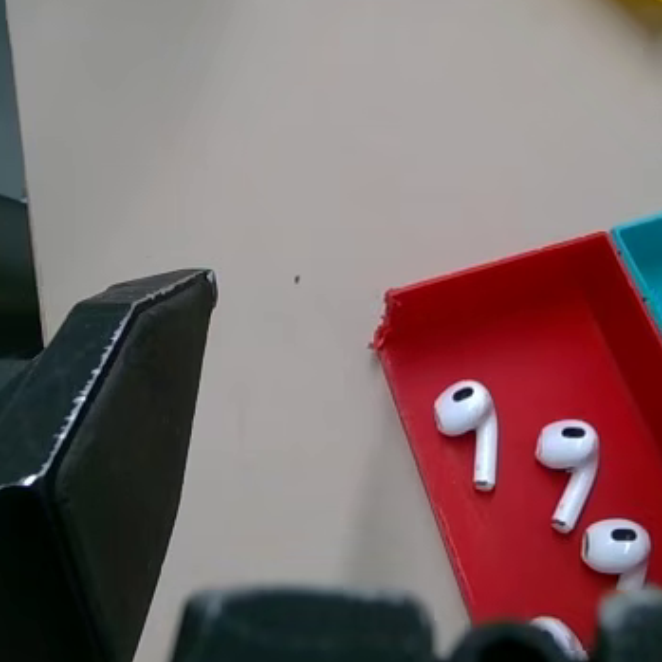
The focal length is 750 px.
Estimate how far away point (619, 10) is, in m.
0.307
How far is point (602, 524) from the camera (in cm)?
20.3
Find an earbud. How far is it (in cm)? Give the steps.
Pixel: (617, 545)
Opposite edges: (583, 553), (649, 553)
Size in the image = 649 - 583 = 66 px
Physical size: about 1.7 cm
Depth = focal length * physical size / size in the image = 750 * 1.7 / 66 = 19.3 cm
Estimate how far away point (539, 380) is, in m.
0.227
